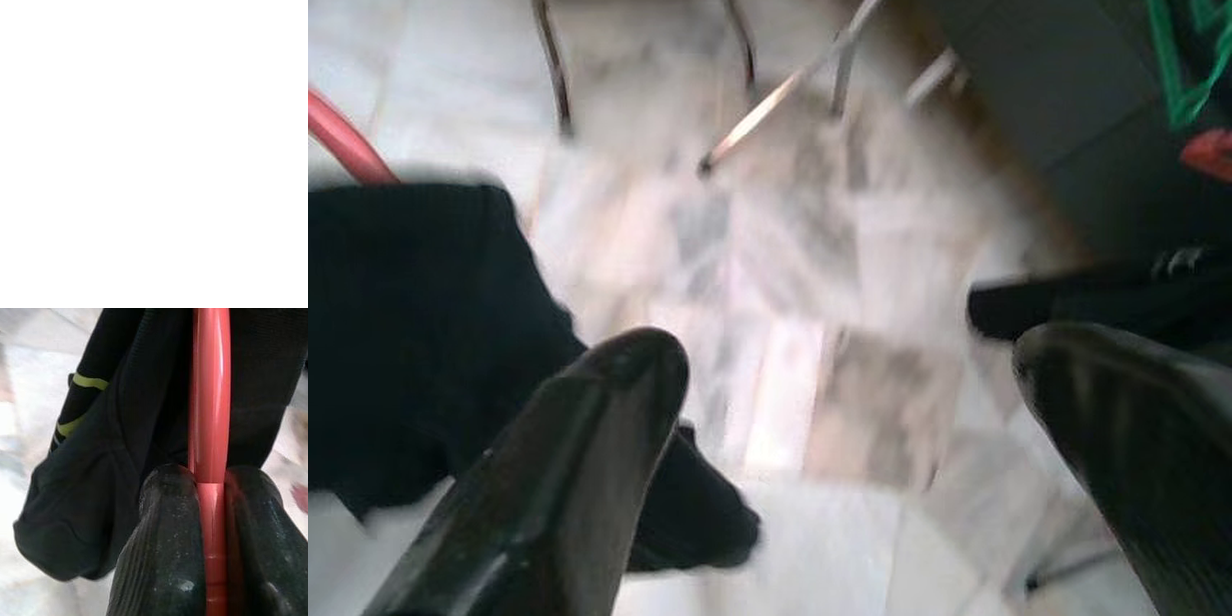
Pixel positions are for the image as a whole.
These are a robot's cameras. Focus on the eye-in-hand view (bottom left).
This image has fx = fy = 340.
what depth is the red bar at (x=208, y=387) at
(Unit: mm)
83

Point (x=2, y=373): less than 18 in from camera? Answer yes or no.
No.

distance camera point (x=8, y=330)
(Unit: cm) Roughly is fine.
102

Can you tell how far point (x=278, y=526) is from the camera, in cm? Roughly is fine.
6

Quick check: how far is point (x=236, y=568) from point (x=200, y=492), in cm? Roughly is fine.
2

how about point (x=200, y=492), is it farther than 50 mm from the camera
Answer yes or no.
Yes.

